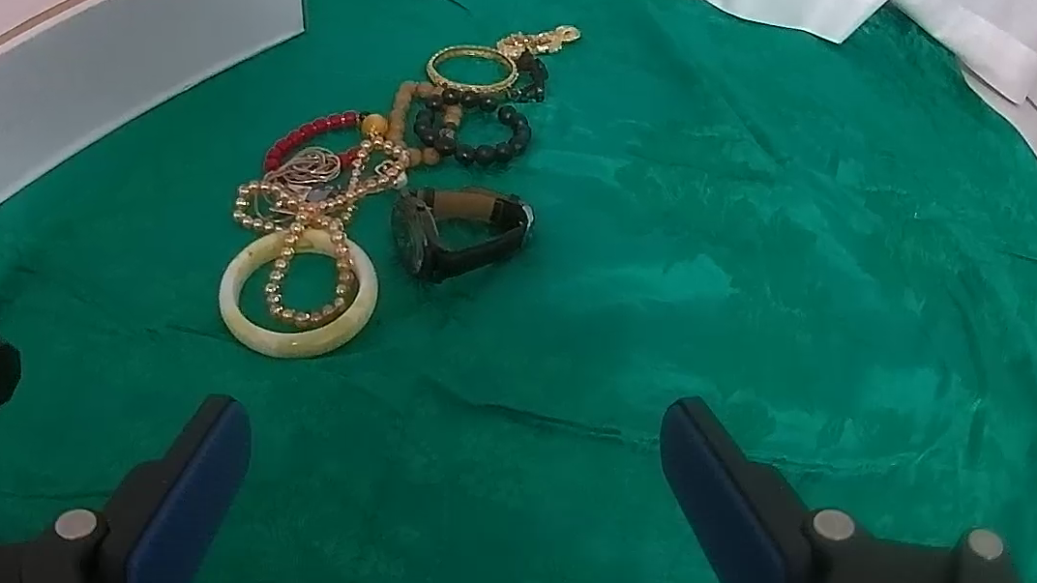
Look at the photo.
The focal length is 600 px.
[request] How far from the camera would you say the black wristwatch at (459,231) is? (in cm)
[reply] Approx. 32.2 centimetres
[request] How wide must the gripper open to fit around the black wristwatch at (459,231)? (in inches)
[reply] Approx. 2.8 inches
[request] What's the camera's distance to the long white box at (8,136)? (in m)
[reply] Approx. 0.308 metres
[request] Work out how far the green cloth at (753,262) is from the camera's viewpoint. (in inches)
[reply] Approx. 12.4 inches
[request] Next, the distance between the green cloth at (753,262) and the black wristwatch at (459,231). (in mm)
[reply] Approx. 173 millimetres
